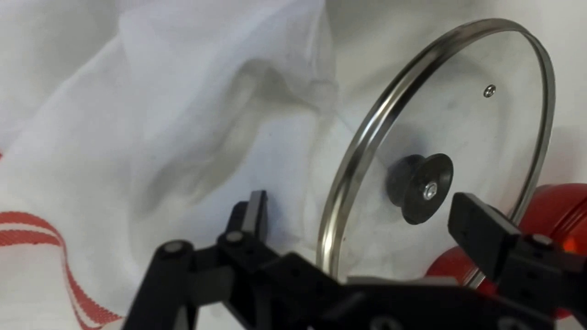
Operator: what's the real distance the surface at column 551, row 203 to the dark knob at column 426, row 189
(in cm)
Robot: 21.6 cm
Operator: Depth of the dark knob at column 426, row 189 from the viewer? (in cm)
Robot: 26.4 cm
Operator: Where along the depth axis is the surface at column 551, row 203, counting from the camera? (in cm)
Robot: 37.5 cm
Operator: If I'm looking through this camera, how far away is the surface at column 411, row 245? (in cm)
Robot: 33.0 cm
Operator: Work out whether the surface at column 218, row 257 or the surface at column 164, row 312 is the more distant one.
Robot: The surface at column 218, row 257
